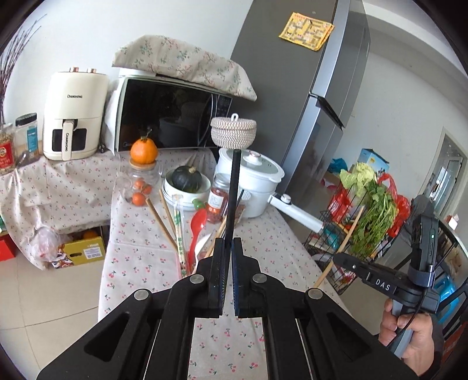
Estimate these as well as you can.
What gripper opening do I need for the squash located at x=187, y=180 (centimeters)? Round it. Around 10 centimetres across.
I want the one farther from the camera, the microwave or the red spoon. That would be the microwave.
what is distance between the red spoon located at x=199, y=219 and the microwave located at x=173, y=111
(in centimeters) Round it. roughly 45 centimetres
closer one? the long handle located at x=148, y=201 / the squash located at x=187, y=180 The long handle is nearer the lens.
